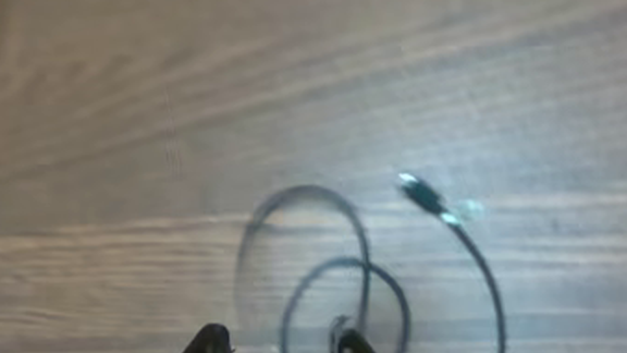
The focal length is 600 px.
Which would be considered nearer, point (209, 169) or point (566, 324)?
point (566, 324)

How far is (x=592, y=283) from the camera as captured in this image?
14.09 inches

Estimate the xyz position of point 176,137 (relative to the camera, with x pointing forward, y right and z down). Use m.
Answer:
(0.408, -0.094, -0.027)

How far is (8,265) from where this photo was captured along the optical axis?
1.329ft

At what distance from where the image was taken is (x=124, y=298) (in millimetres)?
391

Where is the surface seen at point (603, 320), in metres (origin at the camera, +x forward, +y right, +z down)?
(0.354, 0.165, 0.082)

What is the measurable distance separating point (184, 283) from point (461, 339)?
0.174 metres

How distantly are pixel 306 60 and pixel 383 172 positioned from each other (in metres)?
0.094

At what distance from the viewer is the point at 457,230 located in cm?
37.3

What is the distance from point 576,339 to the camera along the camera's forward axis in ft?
1.160

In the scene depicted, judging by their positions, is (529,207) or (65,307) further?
(65,307)

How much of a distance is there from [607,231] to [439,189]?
0.099 metres

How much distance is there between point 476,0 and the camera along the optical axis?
0.399 metres

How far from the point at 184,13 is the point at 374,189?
0.187m

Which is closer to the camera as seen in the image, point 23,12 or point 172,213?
point 172,213

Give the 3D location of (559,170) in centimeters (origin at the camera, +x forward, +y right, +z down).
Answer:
(37.2, 14.9, -0.4)

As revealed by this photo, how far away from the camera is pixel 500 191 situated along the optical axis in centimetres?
37.4

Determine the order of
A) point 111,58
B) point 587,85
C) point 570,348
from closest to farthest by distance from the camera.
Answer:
1. point 570,348
2. point 587,85
3. point 111,58

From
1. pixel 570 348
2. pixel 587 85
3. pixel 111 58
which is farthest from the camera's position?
pixel 111 58

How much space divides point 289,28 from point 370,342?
213 millimetres

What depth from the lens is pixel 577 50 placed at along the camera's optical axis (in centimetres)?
38.5

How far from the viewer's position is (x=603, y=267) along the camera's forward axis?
0.359 metres

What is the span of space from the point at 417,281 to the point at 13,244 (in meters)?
0.272
